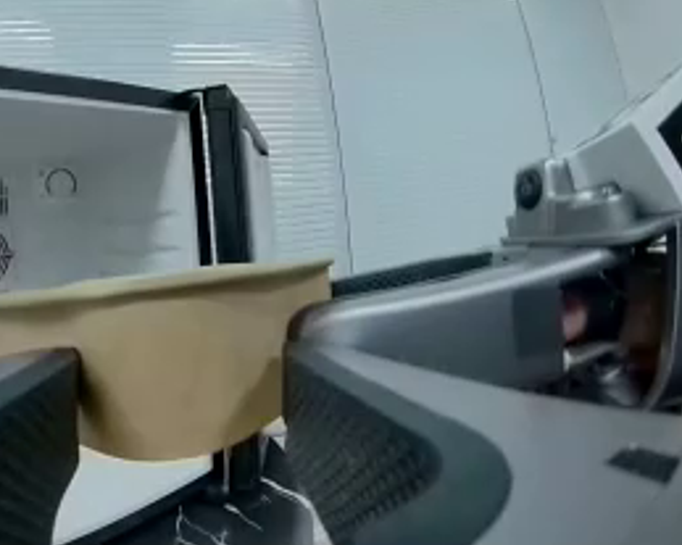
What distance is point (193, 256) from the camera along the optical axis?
1.339 feet

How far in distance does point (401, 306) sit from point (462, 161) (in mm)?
1375

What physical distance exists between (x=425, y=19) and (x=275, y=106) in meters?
0.71

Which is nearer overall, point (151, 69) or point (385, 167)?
point (151, 69)

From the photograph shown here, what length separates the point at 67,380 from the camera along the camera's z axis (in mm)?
94

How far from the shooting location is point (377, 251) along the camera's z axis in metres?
1.19

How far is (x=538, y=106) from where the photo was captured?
1659 mm

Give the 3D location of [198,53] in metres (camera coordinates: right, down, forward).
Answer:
(-0.323, -0.537, 0.836)

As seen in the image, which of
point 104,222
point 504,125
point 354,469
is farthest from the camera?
point 504,125

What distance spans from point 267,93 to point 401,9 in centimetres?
62.8

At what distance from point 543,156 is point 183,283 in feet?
6.15

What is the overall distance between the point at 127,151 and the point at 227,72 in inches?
22.93

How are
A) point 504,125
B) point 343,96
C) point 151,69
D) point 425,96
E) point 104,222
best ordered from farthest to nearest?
point 504,125 > point 425,96 > point 343,96 > point 151,69 > point 104,222

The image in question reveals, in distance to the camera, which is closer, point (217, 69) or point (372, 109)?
point (217, 69)

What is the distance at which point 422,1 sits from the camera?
1254 mm

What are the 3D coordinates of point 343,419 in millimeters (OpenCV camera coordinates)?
(2, 37, 105)

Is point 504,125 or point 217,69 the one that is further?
point 504,125

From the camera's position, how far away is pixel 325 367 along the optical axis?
4.51 inches

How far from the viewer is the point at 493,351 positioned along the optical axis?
117 millimetres

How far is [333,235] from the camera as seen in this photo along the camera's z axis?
1.10 m

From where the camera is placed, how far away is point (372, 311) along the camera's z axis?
0.11 metres

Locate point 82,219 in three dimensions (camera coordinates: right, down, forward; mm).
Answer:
(-353, -59, 473)

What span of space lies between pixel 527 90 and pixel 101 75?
1.64 metres
